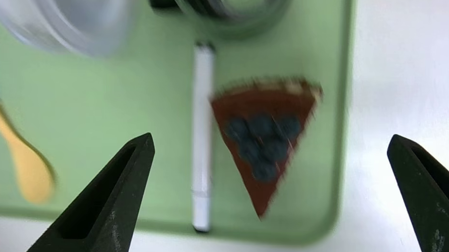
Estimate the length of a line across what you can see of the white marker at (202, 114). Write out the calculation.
True span ≈ 14.9 cm
Edges: (199, 231), (204, 43)
Span in the image = √((204 − 199)² + (231 − 43)²) = 188 px
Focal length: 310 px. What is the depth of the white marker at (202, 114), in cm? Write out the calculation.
Depth = focal length × true span / span in the image = 310 × 14.9 / 188 = 24.6 cm
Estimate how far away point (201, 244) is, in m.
0.280
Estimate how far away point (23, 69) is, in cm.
27.1
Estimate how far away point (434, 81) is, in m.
0.214
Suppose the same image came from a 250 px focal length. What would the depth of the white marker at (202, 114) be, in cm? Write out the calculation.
Depth = focal length × true span / span in the image = 250 × 14.9 / 188 = 19.8 cm
